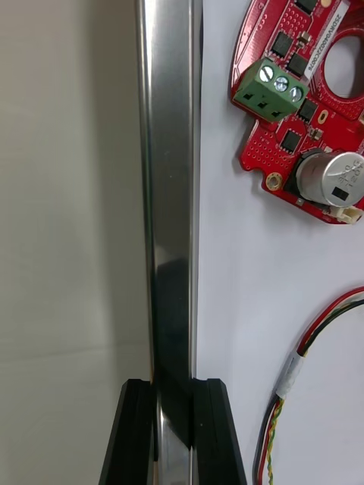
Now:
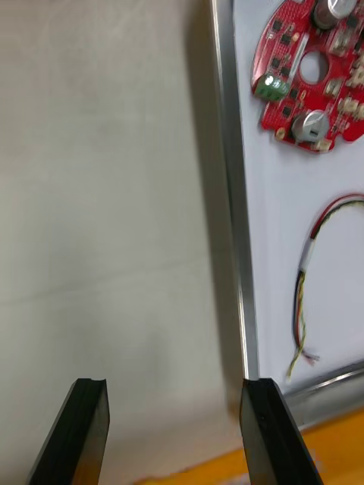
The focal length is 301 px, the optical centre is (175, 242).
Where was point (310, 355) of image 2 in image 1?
out of view
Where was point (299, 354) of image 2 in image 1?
out of view
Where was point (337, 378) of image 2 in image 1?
out of view
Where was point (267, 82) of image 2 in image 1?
moved
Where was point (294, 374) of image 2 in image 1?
out of view
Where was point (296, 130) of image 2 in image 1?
moved
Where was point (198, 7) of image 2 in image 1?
out of view
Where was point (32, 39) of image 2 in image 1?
out of view
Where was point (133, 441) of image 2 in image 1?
out of view
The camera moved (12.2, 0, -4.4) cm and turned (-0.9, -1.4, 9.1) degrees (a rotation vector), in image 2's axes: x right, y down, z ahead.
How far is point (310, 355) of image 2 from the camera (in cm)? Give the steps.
Same point in image 1: out of view, so can't triangulate
Estimated depth ≈ 26.5 cm
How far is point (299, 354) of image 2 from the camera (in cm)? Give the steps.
Same point in image 1: out of view, so can't triangulate
Estimated depth ≈ 26.1 cm
